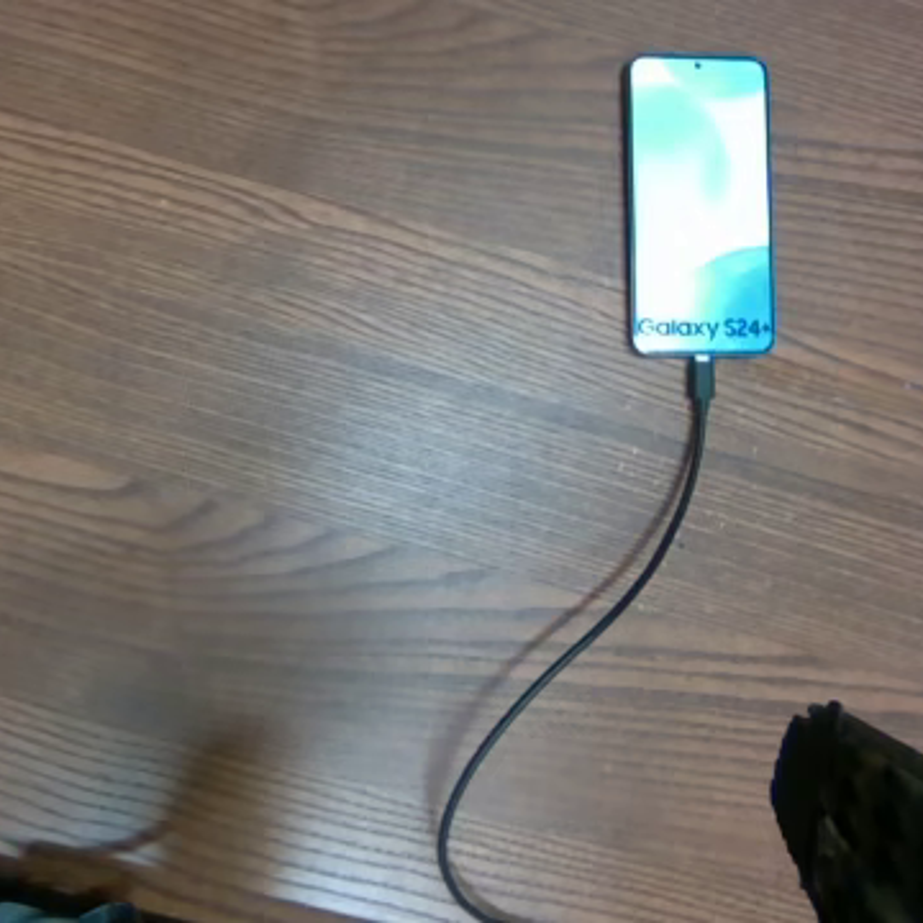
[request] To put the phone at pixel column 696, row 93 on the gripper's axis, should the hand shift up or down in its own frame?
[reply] up
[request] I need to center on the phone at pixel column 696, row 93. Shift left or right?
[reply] right
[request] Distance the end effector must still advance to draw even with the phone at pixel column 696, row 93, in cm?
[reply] 39.8
